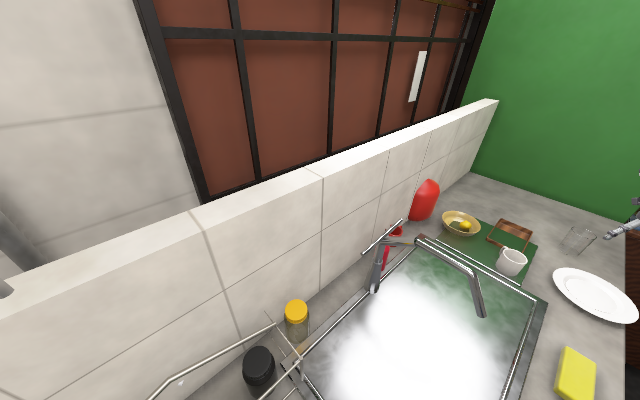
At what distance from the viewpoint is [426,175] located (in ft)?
3.661

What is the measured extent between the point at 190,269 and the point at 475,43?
2.261 metres

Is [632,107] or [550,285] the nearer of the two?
[550,285]

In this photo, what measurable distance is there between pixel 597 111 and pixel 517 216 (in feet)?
2.084

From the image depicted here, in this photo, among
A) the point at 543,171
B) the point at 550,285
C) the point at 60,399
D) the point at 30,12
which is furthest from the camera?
the point at 543,171

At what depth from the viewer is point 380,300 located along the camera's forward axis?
2.728 feet

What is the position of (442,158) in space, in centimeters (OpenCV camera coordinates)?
(60.9, -20.6, 116.8)

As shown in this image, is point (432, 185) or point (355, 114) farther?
point (355, 114)

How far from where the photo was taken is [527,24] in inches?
49.16

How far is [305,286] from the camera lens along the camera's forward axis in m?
0.779

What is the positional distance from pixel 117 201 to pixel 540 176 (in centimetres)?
210.0

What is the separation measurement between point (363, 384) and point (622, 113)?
1694 millimetres

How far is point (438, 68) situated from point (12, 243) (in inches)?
83.87

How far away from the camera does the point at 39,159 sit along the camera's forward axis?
564 millimetres

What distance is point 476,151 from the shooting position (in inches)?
62.59

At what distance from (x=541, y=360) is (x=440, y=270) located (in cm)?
35.8

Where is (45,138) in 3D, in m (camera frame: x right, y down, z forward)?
(-0.649, -0.146, 0.556)

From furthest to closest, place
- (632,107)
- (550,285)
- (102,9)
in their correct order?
(632,107)
(550,285)
(102,9)

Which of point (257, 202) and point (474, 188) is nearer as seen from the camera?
point (257, 202)

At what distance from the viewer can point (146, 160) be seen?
2.342 ft

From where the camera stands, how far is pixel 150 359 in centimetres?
47.2

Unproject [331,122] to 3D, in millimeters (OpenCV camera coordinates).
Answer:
(52, -351, 1066)

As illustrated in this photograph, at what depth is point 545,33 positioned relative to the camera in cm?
121.5
